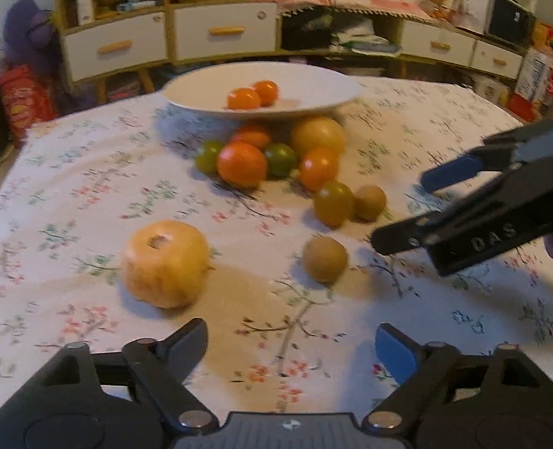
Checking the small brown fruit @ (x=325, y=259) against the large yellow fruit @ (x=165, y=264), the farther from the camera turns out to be the small brown fruit.
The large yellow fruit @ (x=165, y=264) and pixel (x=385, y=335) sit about 4.1 in from each other.
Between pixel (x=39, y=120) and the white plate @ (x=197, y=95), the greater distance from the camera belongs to pixel (x=39, y=120).
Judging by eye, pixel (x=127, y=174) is 10.2 in from the camera.
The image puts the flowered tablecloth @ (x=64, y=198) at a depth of 9.2 in.
